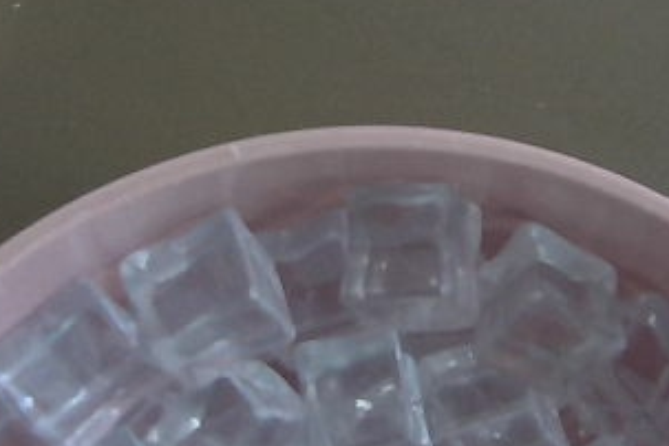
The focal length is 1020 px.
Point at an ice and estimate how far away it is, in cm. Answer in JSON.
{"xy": [413, 235], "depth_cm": 19.1}
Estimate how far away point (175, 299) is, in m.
0.190
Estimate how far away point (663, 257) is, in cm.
18.1
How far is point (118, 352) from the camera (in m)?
0.190
